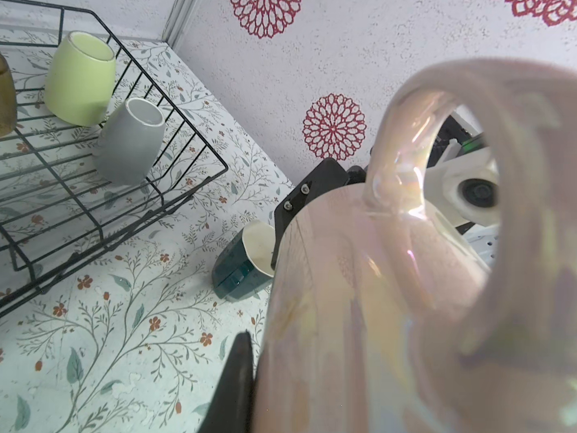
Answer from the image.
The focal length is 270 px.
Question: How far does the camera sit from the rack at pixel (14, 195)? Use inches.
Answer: 13.1 inches

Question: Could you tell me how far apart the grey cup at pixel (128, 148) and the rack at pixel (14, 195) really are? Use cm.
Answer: 14.0 centimeters

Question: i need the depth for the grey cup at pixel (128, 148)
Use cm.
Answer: 37.0 centimeters

